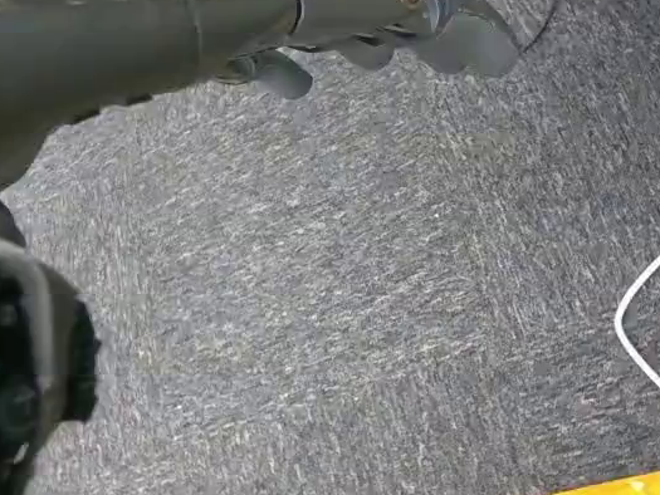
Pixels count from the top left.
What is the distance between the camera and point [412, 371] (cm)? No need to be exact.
61cm
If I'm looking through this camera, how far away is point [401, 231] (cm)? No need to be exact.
66cm
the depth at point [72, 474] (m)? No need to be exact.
0.84m
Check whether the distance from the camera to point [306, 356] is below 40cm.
no
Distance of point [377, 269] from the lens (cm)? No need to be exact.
66cm
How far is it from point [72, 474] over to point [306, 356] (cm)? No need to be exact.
43cm
